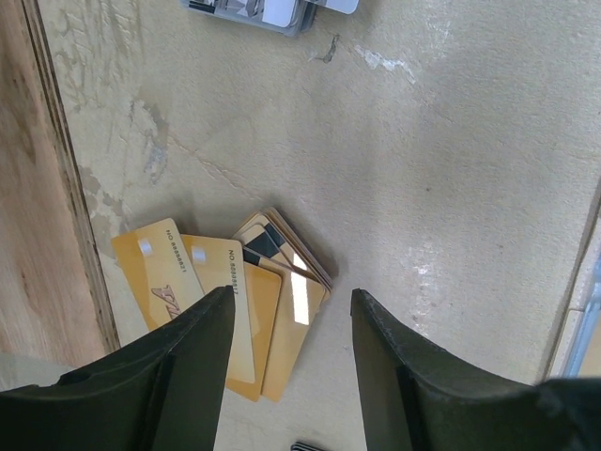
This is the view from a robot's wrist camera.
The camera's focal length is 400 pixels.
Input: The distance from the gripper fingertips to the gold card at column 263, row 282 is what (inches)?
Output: 2
